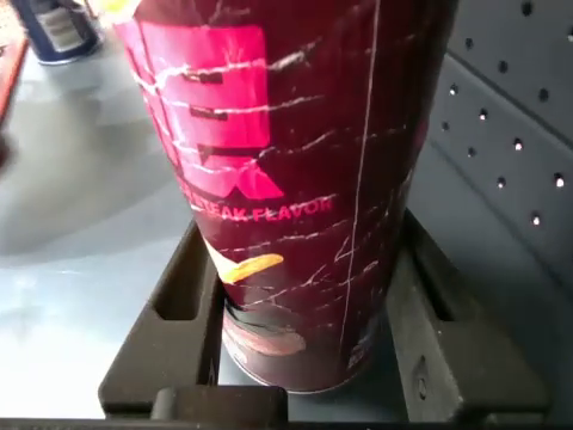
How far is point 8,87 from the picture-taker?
0.373 metres

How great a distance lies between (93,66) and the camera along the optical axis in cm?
38.1

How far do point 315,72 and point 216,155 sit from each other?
20mm

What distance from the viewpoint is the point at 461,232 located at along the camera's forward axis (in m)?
0.206

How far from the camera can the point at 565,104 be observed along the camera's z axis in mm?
152

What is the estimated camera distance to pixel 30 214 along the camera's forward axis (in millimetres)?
254

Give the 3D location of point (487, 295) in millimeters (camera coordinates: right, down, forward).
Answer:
(92, 37, 182)

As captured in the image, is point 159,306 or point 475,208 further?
point 475,208

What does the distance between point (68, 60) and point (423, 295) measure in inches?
16.29

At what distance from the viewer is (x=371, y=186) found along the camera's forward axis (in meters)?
0.069

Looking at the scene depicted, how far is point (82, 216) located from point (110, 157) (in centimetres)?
5.5

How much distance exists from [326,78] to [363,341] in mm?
88

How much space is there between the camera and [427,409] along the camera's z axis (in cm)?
8.3

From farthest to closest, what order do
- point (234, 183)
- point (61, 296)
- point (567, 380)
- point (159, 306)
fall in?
point (61, 296), point (567, 380), point (159, 306), point (234, 183)

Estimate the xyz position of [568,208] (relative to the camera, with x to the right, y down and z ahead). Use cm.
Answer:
(11.8, -0.3, 16.6)

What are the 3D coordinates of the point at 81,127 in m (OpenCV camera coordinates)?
(-0.166, -0.071, 0.309)

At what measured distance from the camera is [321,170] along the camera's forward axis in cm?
6.2

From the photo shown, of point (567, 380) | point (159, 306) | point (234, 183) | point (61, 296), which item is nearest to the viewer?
point (234, 183)

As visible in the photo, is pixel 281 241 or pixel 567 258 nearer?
pixel 281 241

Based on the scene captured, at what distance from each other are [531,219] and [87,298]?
22.8 centimetres

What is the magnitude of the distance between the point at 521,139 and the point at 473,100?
36 millimetres

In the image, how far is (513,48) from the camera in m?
0.169
